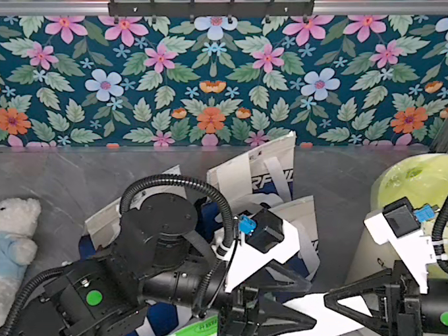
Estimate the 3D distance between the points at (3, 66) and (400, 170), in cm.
84.4
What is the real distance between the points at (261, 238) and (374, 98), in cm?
83.3
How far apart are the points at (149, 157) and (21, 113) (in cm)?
33.2
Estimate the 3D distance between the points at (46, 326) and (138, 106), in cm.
79.3
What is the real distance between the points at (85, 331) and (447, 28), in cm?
97.9
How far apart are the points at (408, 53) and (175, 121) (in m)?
0.549
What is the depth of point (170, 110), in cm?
117.8
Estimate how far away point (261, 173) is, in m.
0.931
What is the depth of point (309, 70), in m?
1.094
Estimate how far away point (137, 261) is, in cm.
45.6
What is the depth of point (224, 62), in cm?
107.7
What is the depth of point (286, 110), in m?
1.183
